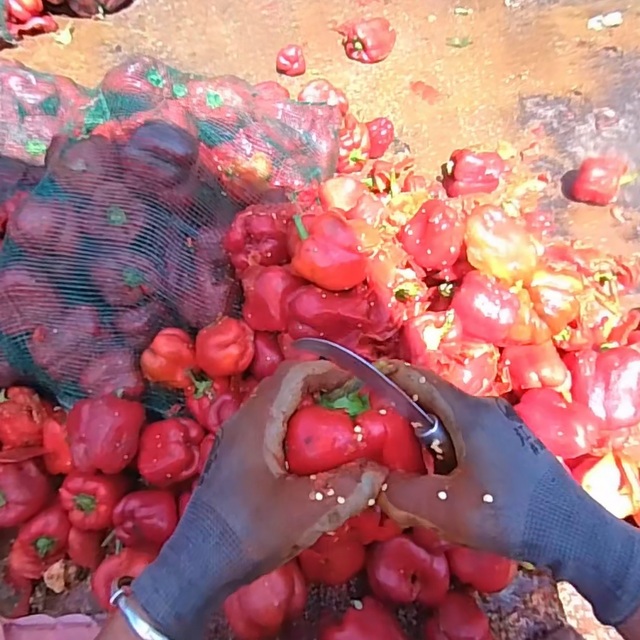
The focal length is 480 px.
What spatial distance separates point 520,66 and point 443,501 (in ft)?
4.42

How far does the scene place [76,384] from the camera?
2.272ft

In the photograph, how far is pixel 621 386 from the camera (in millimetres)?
632

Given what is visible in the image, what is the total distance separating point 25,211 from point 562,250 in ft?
2.80

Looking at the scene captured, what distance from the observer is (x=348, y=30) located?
128.7 cm

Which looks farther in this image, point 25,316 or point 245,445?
point 25,316

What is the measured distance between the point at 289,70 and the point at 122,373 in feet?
3.14

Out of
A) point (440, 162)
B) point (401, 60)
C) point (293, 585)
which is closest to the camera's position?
point (293, 585)

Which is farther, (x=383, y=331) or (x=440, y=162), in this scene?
(x=440, y=162)

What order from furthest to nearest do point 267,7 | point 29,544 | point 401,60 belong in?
point 267,7
point 401,60
point 29,544

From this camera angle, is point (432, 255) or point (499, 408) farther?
point (432, 255)

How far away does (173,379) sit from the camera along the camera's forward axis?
70.4 centimetres

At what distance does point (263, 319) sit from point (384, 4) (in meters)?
1.26

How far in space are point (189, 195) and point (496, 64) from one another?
99.1 centimetres

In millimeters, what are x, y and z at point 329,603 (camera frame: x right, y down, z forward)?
(13, 382, 645)

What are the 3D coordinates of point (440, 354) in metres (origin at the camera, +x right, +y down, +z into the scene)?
(0.148, 0.042, 0.585)

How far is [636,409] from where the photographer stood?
630 millimetres

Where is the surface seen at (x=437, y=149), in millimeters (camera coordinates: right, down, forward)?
(268, -390, 1095)

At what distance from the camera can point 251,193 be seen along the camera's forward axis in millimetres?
796

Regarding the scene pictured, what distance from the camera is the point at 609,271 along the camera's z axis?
824 millimetres

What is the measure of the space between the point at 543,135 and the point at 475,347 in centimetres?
75.5

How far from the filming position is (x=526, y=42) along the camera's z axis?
1306 millimetres

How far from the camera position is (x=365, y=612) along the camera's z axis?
0.57 metres
